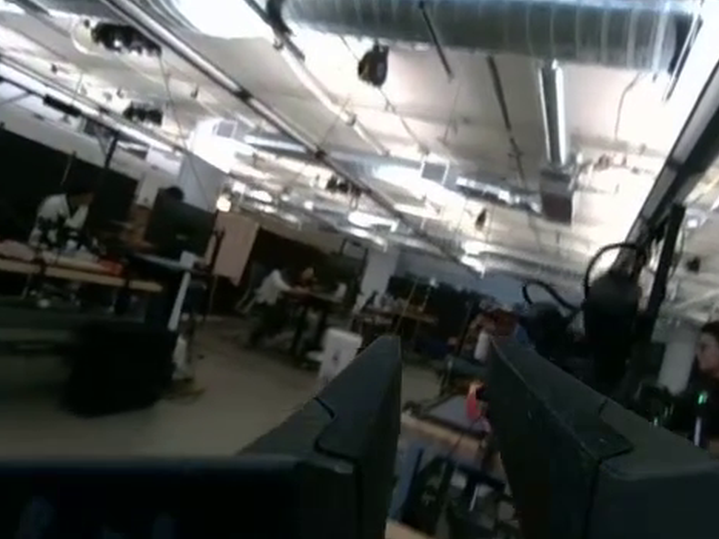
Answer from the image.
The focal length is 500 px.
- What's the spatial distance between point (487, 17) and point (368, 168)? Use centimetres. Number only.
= 322.5
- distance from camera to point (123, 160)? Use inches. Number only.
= 211.1
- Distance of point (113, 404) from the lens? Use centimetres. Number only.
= 340.5
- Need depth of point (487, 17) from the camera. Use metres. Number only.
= 2.286
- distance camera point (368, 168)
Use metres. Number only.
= 5.473
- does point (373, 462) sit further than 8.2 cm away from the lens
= No
